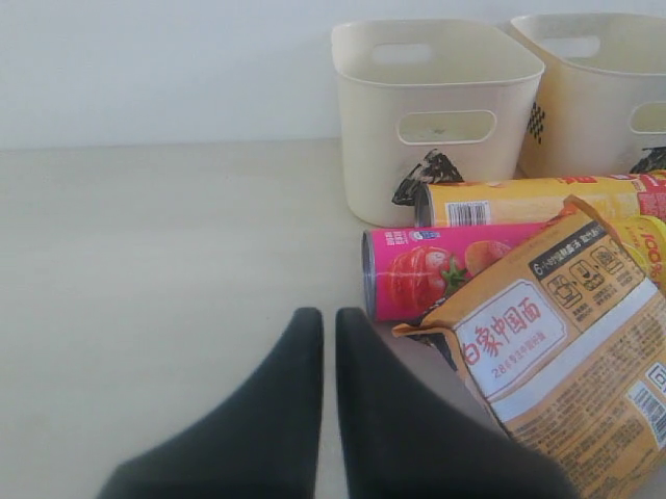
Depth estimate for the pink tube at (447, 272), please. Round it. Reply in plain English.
The z-distance from the camera to the pink tube at (447, 272) is 0.33 m.

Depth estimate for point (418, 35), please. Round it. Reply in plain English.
The z-distance from the camera to point (418, 35) is 0.61 m.

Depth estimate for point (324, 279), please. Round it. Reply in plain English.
The z-distance from the camera to point (324, 279) is 0.44 m.

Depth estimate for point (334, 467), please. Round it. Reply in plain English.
The z-distance from the camera to point (334, 467) is 0.30 m.

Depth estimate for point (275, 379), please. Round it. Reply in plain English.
The z-distance from the camera to point (275, 379) is 0.08 m.

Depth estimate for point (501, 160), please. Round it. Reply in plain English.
The z-distance from the camera to point (501, 160) is 0.46 m.

